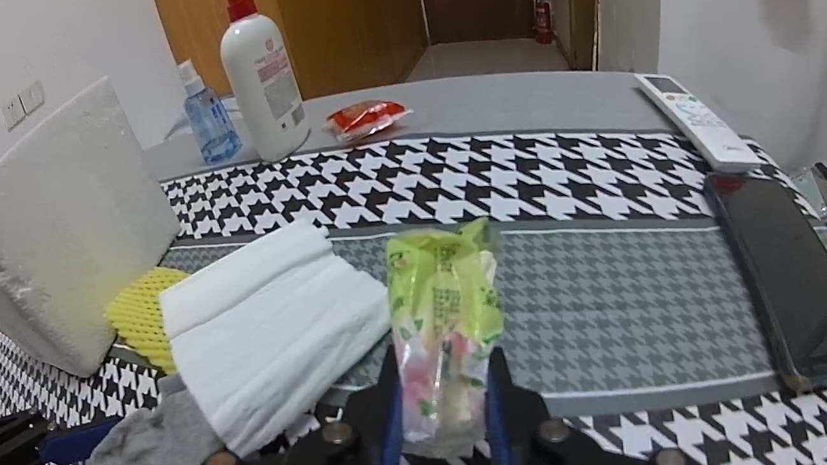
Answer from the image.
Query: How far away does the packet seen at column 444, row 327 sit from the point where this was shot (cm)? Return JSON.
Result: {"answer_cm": 11.4}
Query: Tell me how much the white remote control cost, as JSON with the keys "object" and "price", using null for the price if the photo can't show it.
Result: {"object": "white remote control", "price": null}
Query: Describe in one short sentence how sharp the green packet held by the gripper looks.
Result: The green packet looks somewhat blurry, and its printed text is hard to read.
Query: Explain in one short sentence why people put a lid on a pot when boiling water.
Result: A lid keeps heat and steam in, so the water boils faster.
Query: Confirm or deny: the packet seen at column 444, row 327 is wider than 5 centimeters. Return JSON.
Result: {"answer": false}
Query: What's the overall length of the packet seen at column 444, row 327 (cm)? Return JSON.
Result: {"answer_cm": 7.2}
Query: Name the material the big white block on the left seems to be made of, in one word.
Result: Styrofoam
